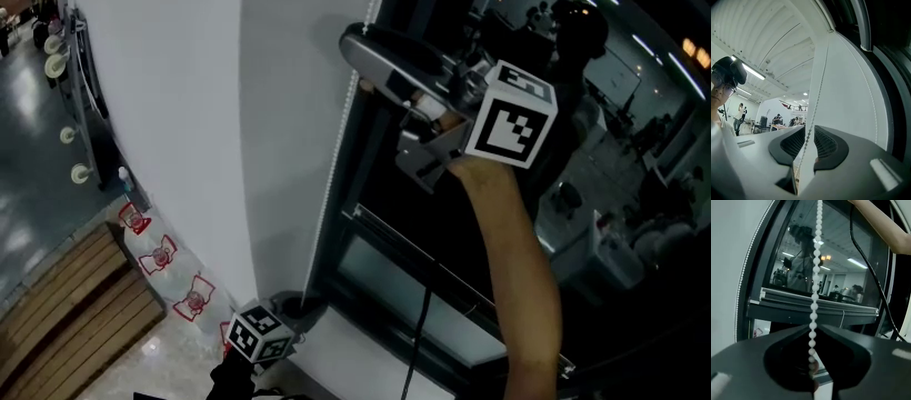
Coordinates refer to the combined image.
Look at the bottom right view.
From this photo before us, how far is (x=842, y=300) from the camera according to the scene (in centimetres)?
42.1

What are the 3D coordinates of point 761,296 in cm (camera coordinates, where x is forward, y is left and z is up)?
(27.3, 16.1, 0.9)

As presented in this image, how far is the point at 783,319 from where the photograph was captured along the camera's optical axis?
0.319 meters

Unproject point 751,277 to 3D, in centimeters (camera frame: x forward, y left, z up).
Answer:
(24.5, 19.2, 6.3)

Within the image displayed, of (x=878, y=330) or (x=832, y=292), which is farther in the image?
(x=878, y=330)

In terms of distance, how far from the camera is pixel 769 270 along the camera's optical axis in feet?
0.884

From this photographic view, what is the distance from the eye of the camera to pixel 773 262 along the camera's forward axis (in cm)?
26.9

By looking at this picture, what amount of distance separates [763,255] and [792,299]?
7.01 inches

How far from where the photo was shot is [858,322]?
0.482 m

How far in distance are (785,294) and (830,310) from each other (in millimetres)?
201

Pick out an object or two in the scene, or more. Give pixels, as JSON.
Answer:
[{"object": "chain", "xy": [816, 269]}]

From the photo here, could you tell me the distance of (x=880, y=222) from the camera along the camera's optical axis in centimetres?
16.6

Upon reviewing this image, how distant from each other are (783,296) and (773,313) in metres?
0.072

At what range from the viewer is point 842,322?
42.7cm

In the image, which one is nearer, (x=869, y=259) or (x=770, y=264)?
(x=770, y=264)

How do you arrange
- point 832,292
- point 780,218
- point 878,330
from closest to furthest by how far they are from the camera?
point 780,218, point 832,292, point 878,330

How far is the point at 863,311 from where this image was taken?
0.479m

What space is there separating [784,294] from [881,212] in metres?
0.445
